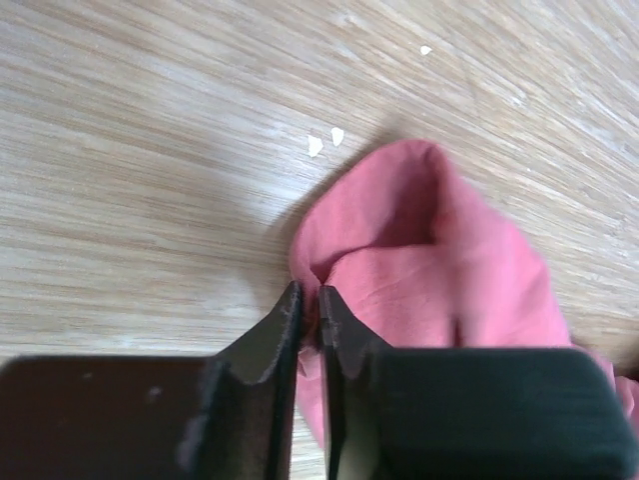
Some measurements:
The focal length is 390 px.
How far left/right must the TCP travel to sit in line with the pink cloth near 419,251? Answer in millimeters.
right: 48 mm
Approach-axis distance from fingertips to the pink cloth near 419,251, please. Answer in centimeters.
2.7 cm
